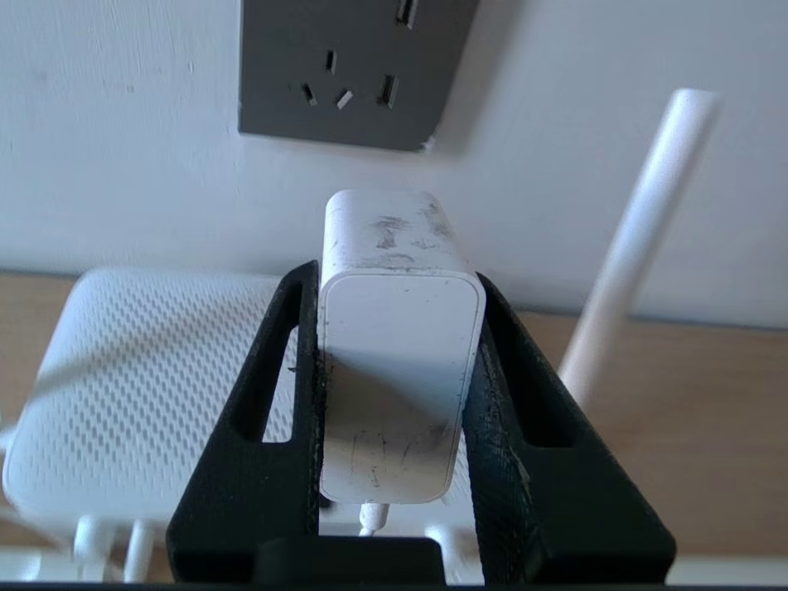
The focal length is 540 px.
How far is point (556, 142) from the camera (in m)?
0.27
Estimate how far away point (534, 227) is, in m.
0.30
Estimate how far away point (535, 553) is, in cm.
6.6
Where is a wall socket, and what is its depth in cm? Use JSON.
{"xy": [348, 65], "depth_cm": 21.3}
